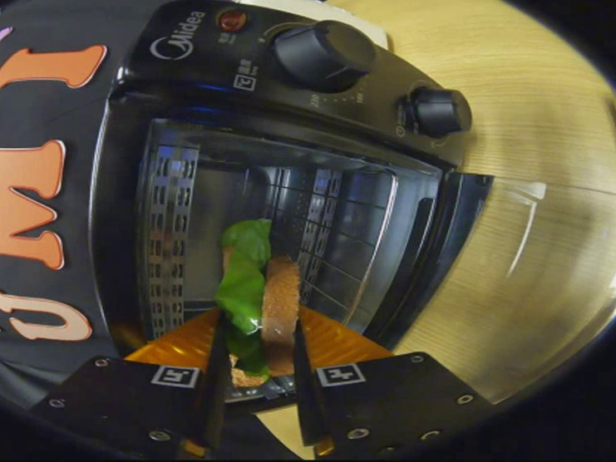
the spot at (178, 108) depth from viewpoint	85 millimetres
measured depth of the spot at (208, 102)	87 millimetres
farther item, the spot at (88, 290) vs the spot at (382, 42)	The spot at (88, 290)
